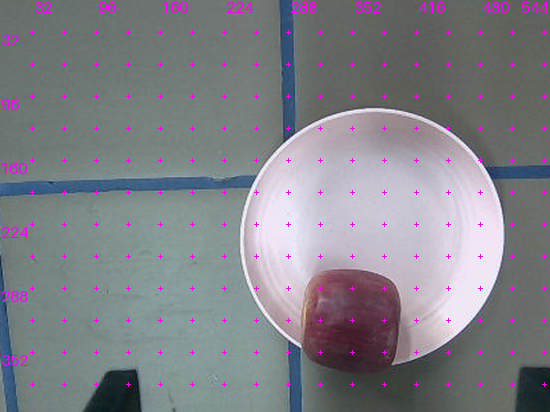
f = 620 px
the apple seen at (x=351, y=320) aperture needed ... 67 mm
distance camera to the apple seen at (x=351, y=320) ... 429 mm
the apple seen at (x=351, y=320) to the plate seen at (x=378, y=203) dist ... 101 mm
